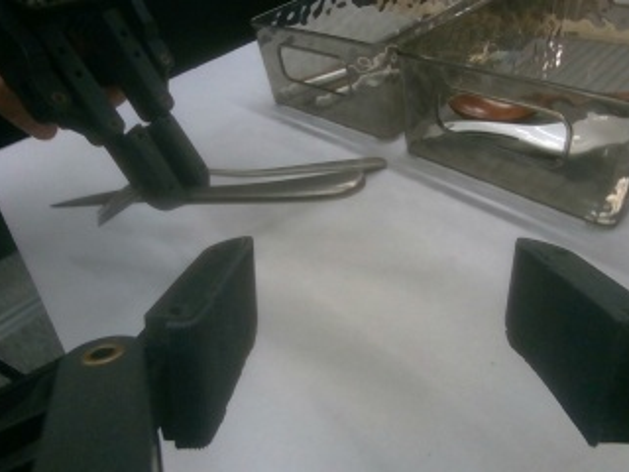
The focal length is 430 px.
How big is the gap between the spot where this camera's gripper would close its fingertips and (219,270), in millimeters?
44

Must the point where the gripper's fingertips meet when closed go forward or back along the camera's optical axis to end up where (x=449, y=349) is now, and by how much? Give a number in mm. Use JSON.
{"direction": "forward", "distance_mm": 87}

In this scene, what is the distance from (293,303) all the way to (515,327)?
0.15 m

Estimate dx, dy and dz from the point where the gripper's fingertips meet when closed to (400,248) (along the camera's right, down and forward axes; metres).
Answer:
(0.035, -0.001, 0.139)

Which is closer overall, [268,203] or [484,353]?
[484,353]

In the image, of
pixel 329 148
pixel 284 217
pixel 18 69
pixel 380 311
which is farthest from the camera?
pixel 329 148

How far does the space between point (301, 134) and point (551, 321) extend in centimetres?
31.0

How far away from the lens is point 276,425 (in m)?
0.19

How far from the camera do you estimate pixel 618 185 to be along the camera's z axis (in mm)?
210

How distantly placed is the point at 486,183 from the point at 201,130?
264 mm

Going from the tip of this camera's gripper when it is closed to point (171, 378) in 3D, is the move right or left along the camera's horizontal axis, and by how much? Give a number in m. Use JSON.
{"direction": "left", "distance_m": 0.039}

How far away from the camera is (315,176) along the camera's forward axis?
0.32 m

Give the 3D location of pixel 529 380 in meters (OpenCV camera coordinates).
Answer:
(0.095, 0.063, 0.180)

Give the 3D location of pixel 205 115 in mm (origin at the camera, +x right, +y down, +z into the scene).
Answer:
(-107, -120, 431)

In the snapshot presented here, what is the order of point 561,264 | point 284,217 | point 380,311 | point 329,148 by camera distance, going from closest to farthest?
point 561,264
point 380,311
point 284,217
point 329,148

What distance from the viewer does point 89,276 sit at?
0.29 meters

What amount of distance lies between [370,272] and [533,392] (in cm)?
10.2

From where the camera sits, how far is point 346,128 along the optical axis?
359mm

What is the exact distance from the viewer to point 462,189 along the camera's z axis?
278 mm

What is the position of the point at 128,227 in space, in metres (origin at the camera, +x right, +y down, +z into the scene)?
(-0.135, -0.006, 0.320)

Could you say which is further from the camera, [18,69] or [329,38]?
[329,38]

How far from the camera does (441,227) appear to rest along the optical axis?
0.26 metres

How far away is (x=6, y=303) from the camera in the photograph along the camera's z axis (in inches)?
49.60

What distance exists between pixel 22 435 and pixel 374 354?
16.1 centimetres

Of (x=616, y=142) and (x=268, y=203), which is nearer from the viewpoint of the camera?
(x=616, y=142)

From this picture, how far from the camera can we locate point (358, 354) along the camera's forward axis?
8.15 inches

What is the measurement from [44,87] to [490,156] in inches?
9.11
